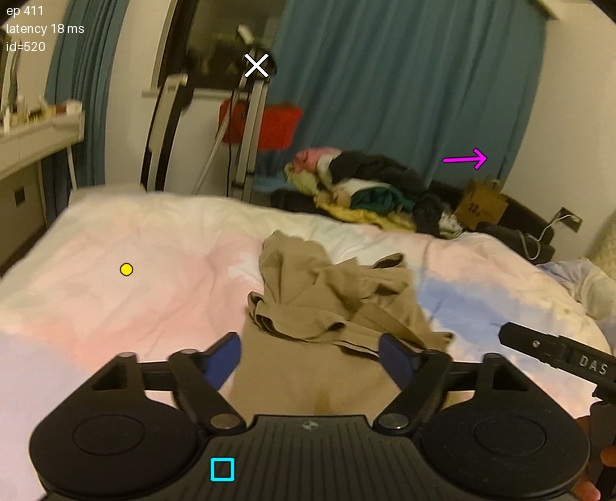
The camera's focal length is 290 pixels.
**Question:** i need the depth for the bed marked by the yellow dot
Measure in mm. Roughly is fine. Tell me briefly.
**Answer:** Close to 349 mm.

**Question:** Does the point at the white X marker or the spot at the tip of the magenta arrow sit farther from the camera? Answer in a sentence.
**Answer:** I think the spot at the tip of the magenta arrow.

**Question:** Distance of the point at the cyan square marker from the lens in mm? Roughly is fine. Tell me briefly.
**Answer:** Close to 44 mm.

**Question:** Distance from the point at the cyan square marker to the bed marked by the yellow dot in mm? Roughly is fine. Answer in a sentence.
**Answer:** It's about 393 mm.

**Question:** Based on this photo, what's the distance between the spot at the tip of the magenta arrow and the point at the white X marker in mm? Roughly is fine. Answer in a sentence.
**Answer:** I'd say 1547 mm.

